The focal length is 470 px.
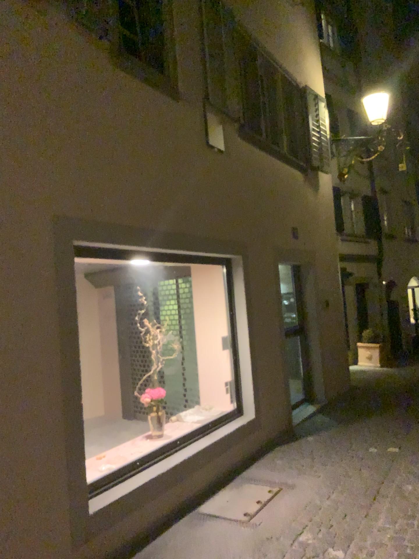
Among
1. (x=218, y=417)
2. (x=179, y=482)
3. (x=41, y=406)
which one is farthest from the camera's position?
(x=218, y=417)

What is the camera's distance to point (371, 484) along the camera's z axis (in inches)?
154

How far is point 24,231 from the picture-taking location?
8.69 feet

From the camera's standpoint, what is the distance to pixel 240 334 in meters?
4.97

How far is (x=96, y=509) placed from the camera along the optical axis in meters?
2.98

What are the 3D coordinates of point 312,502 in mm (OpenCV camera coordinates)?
(798, 1763, 3617)

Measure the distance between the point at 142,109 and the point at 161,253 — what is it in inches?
46.4

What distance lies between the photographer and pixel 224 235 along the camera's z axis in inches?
187

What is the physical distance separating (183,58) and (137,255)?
6.55 feet

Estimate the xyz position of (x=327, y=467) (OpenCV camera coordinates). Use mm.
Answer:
(1093, 1783, 4316)

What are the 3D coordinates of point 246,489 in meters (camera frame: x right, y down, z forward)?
(0.32, 1.80, 3.92)

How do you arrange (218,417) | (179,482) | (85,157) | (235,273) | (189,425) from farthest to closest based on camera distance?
(235,273), (218,417), (189,425), (179,482), (85,157)

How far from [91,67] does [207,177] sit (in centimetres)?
164

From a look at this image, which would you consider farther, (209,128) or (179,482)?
(209,128)

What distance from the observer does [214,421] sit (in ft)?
14.7

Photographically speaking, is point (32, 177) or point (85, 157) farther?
point (85, 157)

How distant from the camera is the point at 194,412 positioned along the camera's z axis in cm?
477

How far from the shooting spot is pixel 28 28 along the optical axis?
2791mm

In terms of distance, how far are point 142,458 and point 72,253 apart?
1.67 m

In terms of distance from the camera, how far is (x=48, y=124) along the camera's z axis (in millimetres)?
2881

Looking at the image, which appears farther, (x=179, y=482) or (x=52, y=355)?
(x=179, y=482)

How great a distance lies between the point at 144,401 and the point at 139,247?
4.76ft

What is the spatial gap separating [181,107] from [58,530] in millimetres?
3472
